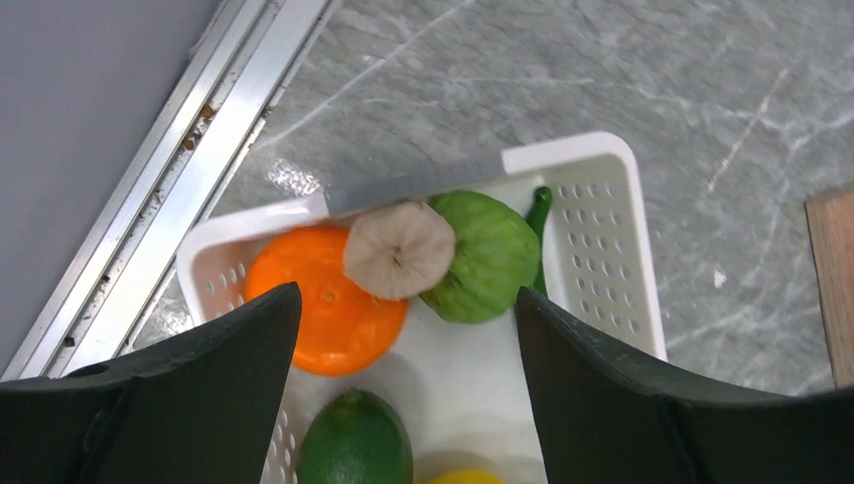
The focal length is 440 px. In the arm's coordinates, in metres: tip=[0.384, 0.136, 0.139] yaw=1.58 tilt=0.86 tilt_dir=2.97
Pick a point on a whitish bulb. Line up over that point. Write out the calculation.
Whitish bulb: at (401, 241)
Spot straight below the gripper: (392, 280)
Error right in the image: about 0.003 m
Error up in the image: about 0.018 m
Image right, in the arm's axes = (cos(yaw), sin(yaw)) = (cos(1.58), sin(1.58)) = (-0.009, 1.000)
Image up, in the arm's axes = (-sin(yaw), cos(yaw)) = (-1.000, -0.009)
Move = error right * image right + error up * image up = 0.003 * (-0.009, 1.000) + 0.018 * (-1.000, -0.009) = (-0.018, 0.003) m
New position = tip + move = (0.384, 0.136) + (-0.018, 0.003) = (0.366, 0.139) m
Length of the move = sqrt((-0.018)^2 + 0.003^2) = 0.018 m
Already lined up (within 0.02 m)? 0.018 < 0.02, so yes
